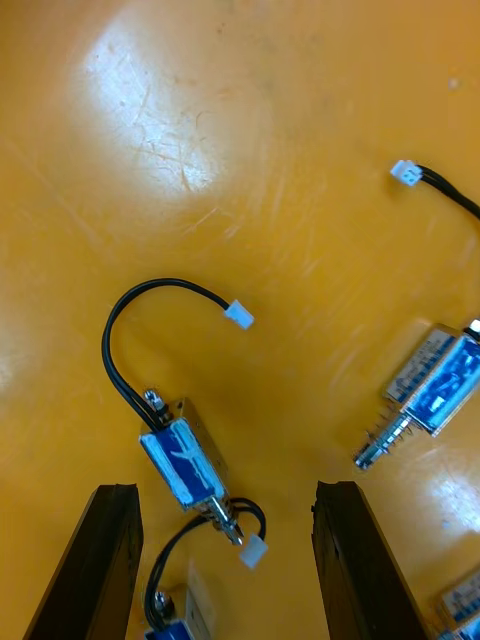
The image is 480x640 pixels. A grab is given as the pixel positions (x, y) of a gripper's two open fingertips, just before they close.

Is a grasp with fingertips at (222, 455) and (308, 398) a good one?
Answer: No

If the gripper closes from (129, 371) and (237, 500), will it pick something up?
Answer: No

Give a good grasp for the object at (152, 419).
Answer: [[132, 470], [237, 413]]

